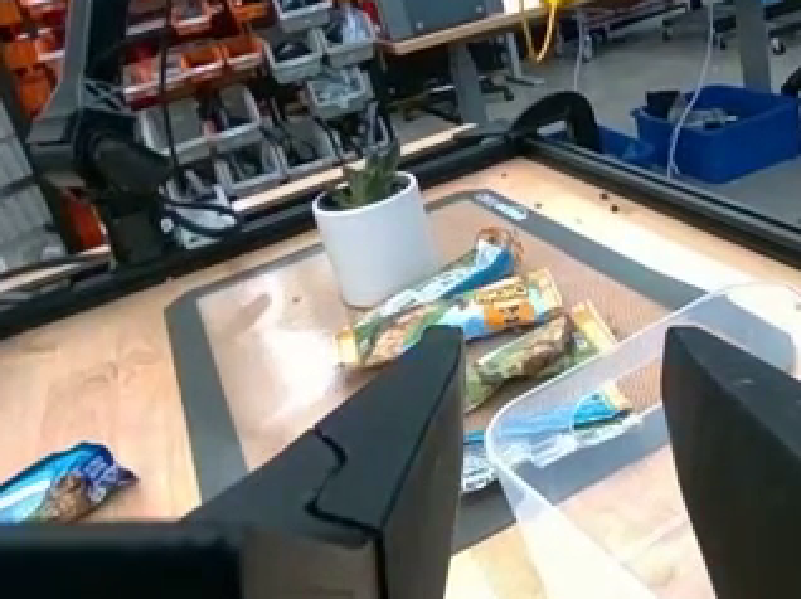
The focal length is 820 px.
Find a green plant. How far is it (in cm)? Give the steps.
Position in the image: (369, 187)
Edge pixels: (330, 198), (395, 165)
Apparent size = √((395 − 330)² + (198 − 165)²) = 73 px
True size ≈ 5.2 cm
Depth = focal length × true size / apparent size = 820 × 5.2 / 73 = 58.4 cm
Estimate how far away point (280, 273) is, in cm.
66.0
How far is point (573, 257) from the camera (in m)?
0.567
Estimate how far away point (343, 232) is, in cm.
54.8
